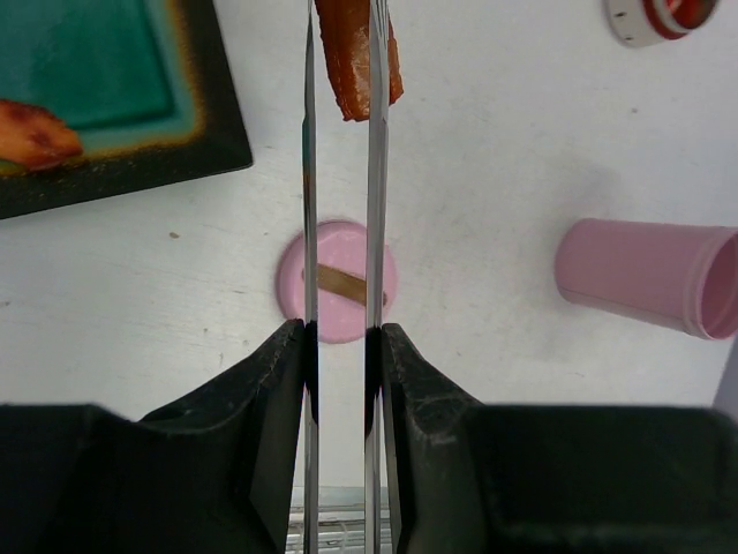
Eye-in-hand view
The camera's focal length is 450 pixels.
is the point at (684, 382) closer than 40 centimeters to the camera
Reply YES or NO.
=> NO
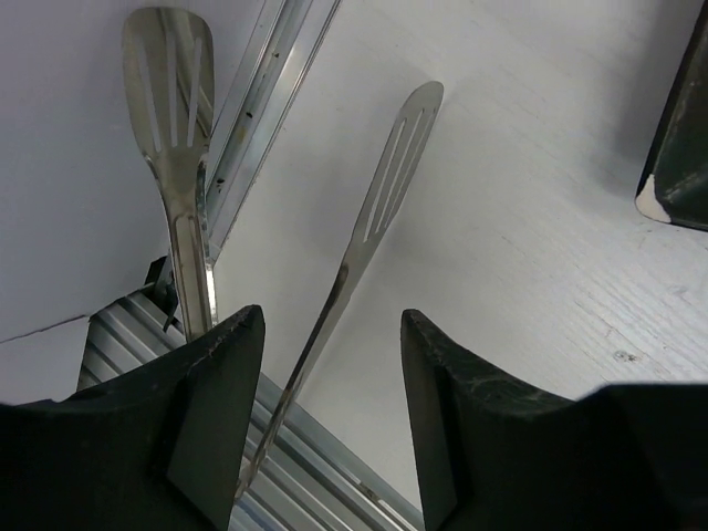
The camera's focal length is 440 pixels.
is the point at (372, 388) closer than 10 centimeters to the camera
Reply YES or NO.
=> NO
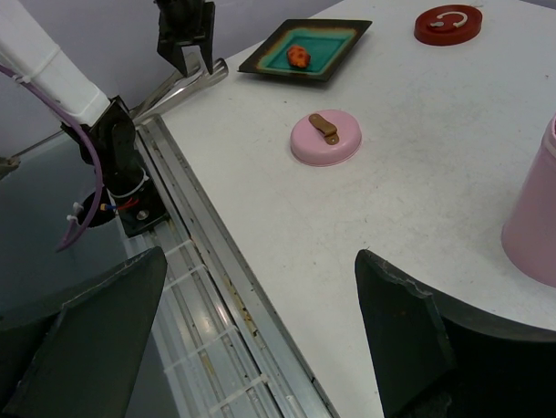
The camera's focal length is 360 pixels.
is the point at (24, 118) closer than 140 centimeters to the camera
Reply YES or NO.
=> YES
